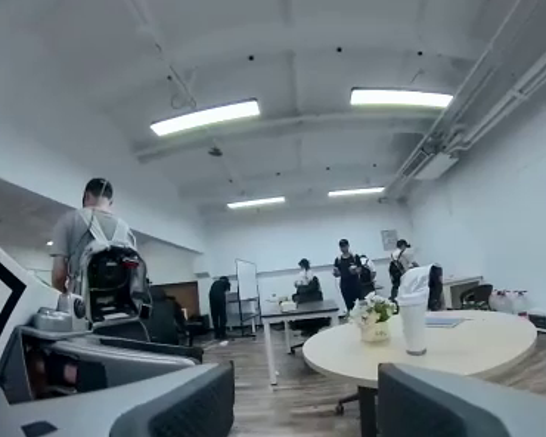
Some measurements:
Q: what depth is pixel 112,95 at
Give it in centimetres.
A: 278.0 centimetres
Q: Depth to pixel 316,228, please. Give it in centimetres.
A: 595.0 centimetres
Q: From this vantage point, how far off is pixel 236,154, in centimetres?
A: 436.0 centimetres
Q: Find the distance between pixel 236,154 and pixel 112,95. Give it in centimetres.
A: 232.0 centimetres
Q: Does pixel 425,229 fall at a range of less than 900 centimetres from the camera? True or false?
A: true
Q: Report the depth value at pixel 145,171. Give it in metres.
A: 4.149 metres
